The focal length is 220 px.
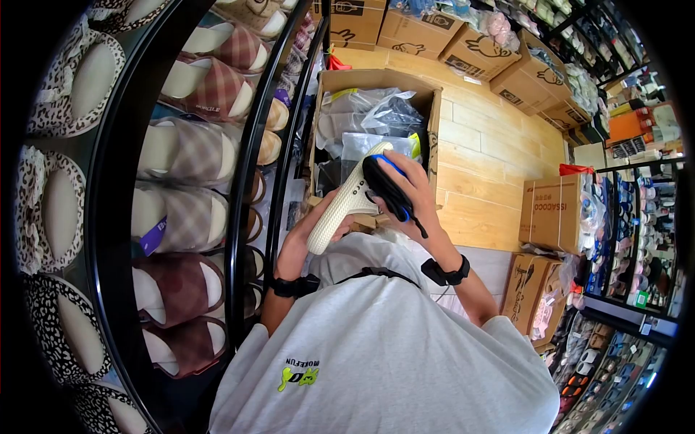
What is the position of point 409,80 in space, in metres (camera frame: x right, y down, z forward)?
(0.209, -0.532, 0.714)

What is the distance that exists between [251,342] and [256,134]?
13.58 inches

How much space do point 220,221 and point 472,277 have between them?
469 mm

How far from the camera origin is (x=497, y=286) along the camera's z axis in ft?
5.290

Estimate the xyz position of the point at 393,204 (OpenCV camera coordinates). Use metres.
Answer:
(0.058, -0.021, 0.325)

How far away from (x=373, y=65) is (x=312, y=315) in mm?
1917

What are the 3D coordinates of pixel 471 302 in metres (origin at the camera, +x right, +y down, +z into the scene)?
(0.240, 0.172, 0.387)

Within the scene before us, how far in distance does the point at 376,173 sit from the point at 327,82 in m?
0.638

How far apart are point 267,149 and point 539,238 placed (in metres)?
2.063

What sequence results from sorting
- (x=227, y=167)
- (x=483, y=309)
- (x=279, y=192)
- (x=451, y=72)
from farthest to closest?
(x=451, y=72)
(x=279, y=192)
(x=483, y=309)
(x=227, y=167)

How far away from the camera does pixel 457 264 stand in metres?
0.385

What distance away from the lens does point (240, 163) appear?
1.047ft

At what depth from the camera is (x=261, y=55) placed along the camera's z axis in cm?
31.5

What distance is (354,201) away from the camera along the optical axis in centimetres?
35.6

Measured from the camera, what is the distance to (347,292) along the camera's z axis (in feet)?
1.185

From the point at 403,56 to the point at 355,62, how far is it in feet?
1.404

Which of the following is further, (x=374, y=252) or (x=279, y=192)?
(x=279, y=192)

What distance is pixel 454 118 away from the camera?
162.1 centimetres

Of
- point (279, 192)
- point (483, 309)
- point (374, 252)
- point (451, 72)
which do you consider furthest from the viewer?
point (451, 72)

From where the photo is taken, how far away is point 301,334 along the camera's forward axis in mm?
271

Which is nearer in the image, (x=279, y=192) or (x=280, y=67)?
(x=280, y=67)

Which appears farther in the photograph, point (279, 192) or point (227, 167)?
point (279, 192)

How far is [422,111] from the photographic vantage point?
2.667 ft
